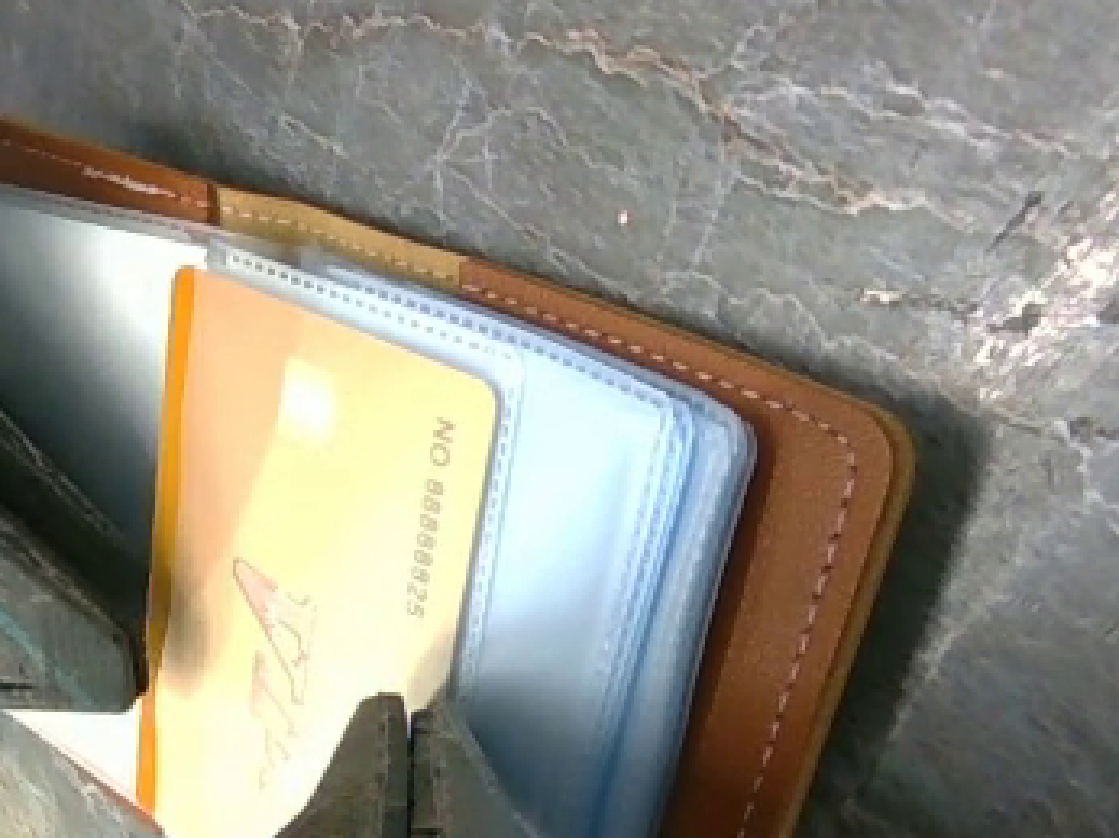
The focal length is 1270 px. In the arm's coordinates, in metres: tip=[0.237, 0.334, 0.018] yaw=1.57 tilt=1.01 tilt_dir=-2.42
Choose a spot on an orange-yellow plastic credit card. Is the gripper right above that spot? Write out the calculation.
Orange-yellow plastic credit card: at (321, 587)
Spot straight below the gripper: (470, 708)
Gap right in the image: about -0.017 m
Gap up in the image: about 0.014 m
Image right, in the arm's axes = (cos(yaw), sin(yaw)) = (cos(1.57), sin(1.57)) = (0.001, 1.000)
Image up, in the arm's axes = (-sin(yaw), cos(yaw)) = (-1.000, 0.001)
Move = gap right * image right + gap up * image up = -0.017 * (0.001, 1.000) + 0.014 * (-1.000, 0.001) = (-0.014, -0.017) m
New position = tip + move = (0.237, 0.334) + (-0.014, -0.017) = (0.223, 0.317) m
Length of the move = sqrt((-0.014)^2 + (-0.017)^2) = 0.022 m
Lined up (within 0.02 m)? 0.022 >= 0.02, so no
